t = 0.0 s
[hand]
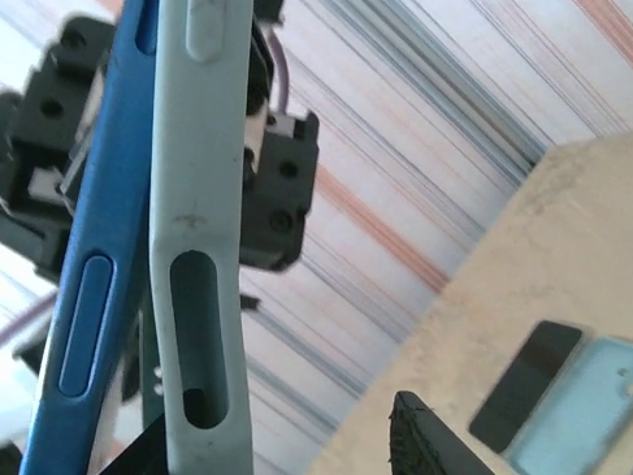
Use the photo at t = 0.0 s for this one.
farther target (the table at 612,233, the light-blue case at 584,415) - the table
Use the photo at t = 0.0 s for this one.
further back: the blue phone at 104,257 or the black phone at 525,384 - the black phone
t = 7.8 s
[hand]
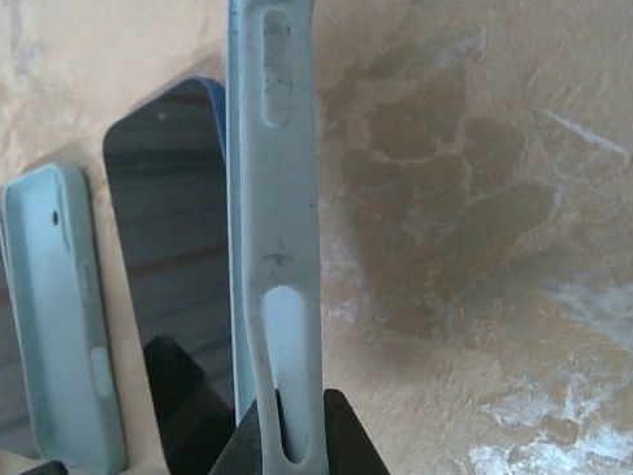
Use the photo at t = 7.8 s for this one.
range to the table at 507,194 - 12.5 centimeters
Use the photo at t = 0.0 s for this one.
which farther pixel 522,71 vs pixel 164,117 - pixel 522,71
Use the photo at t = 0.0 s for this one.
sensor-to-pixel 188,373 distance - 7.5 centimeters
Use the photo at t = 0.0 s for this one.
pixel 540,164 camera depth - 82.4 centimeters
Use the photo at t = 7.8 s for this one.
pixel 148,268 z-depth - 19.8 centimeters
